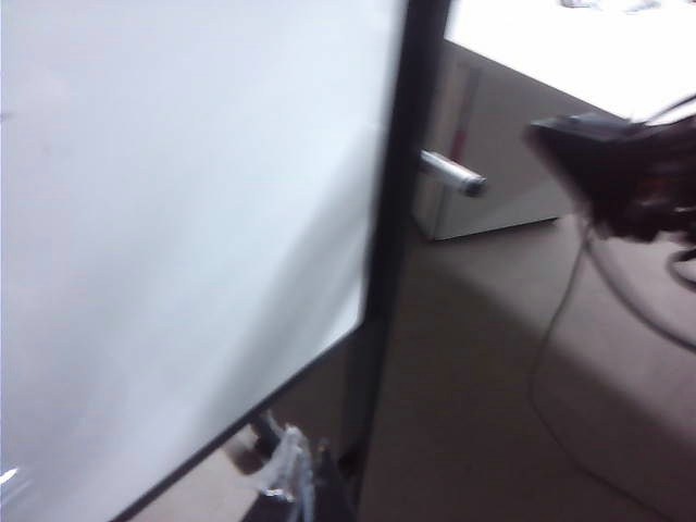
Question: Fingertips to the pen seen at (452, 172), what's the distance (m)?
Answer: 0.31 metres

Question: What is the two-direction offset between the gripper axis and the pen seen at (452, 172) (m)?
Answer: 0.08 metres to the right and 0.04 metres down

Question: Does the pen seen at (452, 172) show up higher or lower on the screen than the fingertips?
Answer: higher

